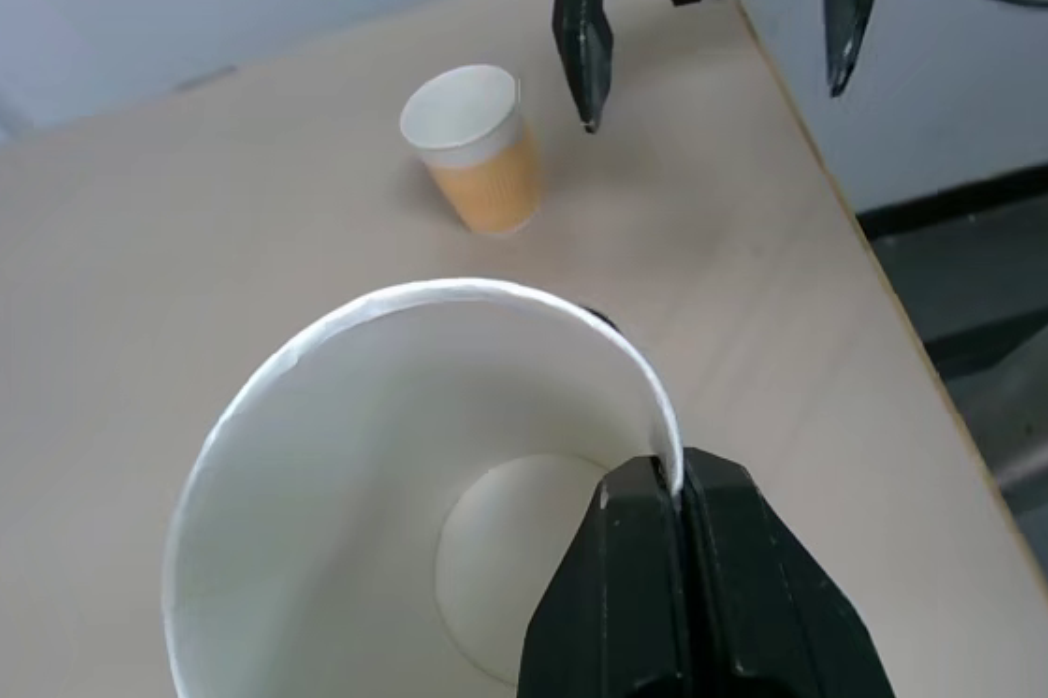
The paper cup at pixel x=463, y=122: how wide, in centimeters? Around 5.6 cm, I'd say.
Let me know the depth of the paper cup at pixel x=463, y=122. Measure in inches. The depth is 16.1 in.
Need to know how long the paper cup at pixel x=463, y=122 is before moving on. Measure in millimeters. Somewhere around 92 mm.
